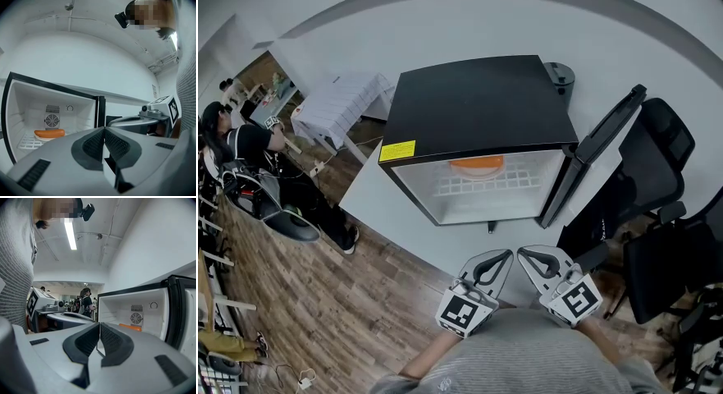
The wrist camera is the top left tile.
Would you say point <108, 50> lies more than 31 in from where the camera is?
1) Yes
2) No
1

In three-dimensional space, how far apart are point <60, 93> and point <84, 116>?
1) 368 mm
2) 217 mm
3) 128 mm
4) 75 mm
2

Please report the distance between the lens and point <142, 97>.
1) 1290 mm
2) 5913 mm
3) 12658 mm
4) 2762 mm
1

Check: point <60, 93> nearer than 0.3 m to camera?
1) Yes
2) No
1

